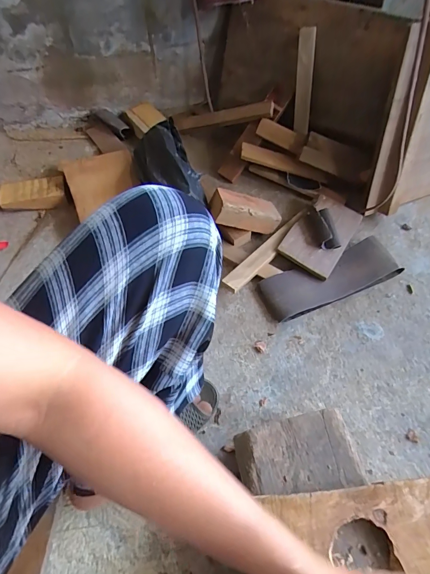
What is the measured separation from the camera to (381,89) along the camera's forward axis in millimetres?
764

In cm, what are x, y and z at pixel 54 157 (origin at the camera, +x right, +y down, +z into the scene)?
(-43.8, -35.3, 96.4)

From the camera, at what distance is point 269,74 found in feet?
2.93

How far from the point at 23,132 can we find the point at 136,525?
38.27 inches

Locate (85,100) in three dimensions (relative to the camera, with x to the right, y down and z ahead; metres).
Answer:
(-0.371, -0.535, 1.019)

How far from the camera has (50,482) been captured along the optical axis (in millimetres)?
312

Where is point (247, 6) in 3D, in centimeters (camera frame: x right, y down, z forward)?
(7.9, -67.9, 85.8)

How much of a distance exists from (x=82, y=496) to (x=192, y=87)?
1.03m

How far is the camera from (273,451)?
0.46 m

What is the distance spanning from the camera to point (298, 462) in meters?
0.45

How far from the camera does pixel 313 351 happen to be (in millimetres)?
671

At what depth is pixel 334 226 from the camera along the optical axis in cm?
77.3

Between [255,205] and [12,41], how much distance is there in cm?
68.8

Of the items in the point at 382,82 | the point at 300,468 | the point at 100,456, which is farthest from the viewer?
the point at 382,82

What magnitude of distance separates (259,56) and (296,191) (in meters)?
0.36

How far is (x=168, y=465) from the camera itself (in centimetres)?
22.7

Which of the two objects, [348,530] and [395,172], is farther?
[395,172]

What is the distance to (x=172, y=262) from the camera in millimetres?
304

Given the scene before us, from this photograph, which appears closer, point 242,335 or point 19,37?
point 242,335

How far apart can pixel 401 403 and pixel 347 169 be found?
518mm

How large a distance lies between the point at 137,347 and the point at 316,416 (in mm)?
284

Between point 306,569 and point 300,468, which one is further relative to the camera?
point 300,468

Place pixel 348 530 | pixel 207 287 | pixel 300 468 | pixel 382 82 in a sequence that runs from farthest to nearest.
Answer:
pixel 382 82, pixel 300 468, pixel 348 530, pixel 207 287
